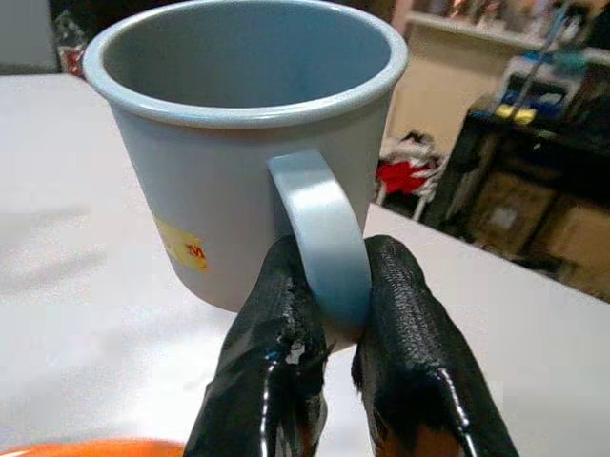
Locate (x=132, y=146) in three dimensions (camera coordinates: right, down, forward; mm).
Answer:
(-43, -20, 96)

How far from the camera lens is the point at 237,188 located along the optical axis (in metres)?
0.091

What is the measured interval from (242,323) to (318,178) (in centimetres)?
3.3

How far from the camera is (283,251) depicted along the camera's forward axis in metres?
0.079

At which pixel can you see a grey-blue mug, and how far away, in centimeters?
(248, 144), 8.2 centimeters

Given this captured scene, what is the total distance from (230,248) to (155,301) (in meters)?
0.242

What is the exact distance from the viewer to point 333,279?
70mm

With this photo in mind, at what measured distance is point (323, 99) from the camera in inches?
3.24

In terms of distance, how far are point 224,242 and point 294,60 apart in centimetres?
7.6

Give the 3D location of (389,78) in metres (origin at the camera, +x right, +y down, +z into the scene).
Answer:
(0.020, -0.034, 0.090)

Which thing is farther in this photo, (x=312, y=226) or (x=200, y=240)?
(x=200, y=240)

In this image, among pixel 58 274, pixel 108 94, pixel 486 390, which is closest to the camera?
pixel 486 390

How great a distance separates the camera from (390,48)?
0.340ft

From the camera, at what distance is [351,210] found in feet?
0.248

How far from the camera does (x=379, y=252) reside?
0.253ft

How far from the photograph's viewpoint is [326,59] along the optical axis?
13.5 cm

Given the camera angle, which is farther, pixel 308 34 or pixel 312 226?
pixel 308 34

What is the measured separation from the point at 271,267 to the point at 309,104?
35 millimetres
